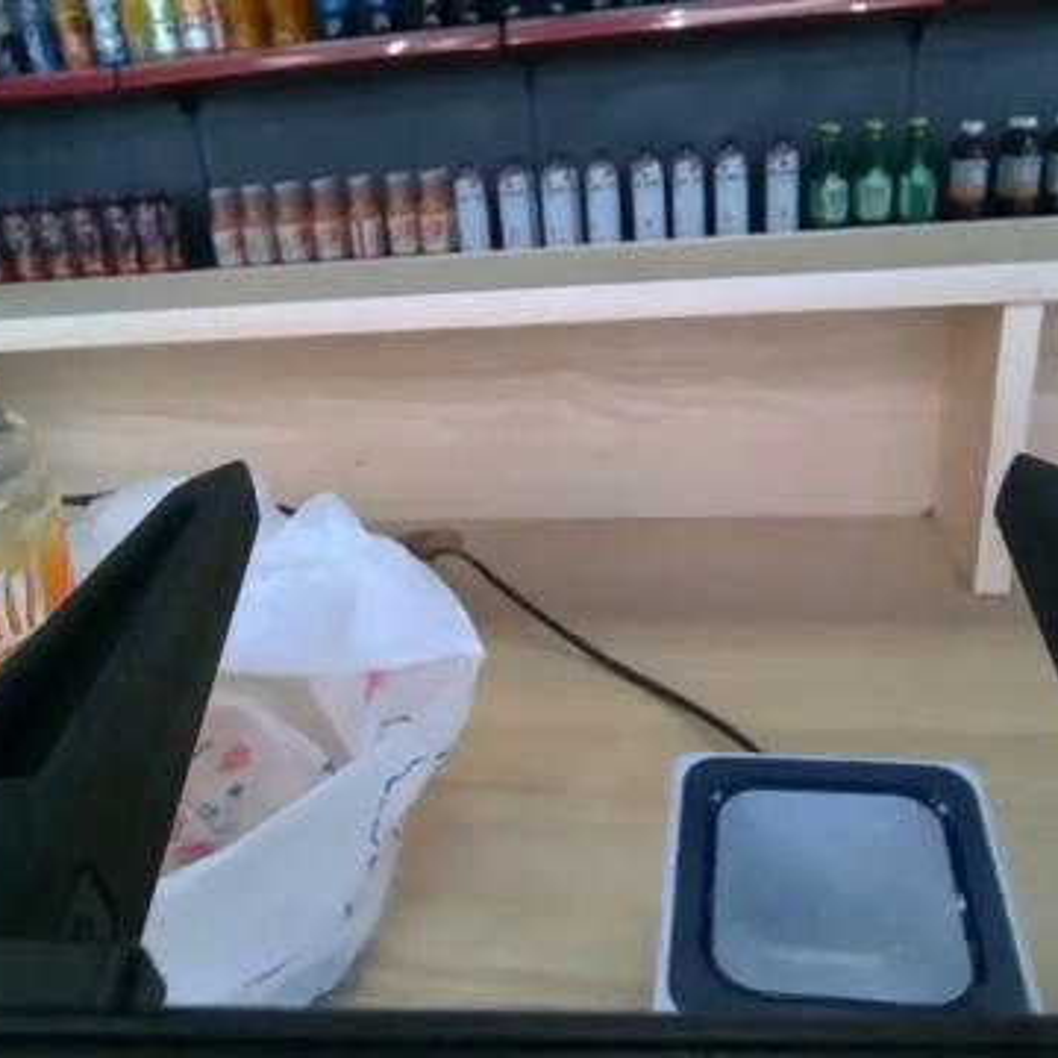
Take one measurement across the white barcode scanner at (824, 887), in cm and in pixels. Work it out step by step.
Physical span ≈ 9.2 cm
Edge pixels: (665, 883), (1006, 892)
Span in the image = √((1006 − 665)² + (892 − 883)²) = 341 px
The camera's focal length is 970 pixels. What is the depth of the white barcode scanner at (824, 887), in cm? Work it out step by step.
Depth = focal length × physical span ÷ span in the image = 970 × 9.2 ÷ 341 = 26.2 cm
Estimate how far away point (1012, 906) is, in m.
0.258
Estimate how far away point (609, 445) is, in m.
0.637
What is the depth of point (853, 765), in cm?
30.8
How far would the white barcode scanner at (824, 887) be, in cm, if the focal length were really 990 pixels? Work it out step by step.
Depth = focal length × physical span ÷ span in the image = 990 × 9.2 ÷ 341 = 26.7 cm
